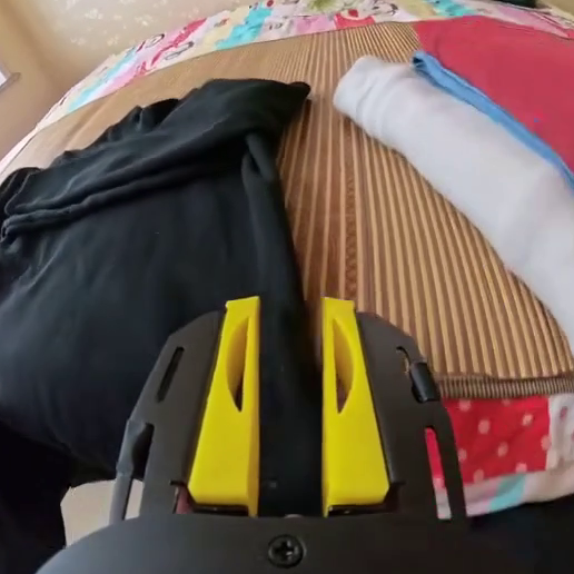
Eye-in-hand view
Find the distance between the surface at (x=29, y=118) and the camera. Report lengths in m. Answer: I'd estimate 1.470 m.
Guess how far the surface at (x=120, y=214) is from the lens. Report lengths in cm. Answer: It's 38.0 cm away.
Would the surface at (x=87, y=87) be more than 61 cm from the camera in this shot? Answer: yes
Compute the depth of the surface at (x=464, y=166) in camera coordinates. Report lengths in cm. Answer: Approximately 22.5 cm.
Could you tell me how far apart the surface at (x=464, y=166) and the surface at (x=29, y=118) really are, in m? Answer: Estimated: 2.444 m.
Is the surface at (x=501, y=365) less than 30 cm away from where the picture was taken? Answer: yes
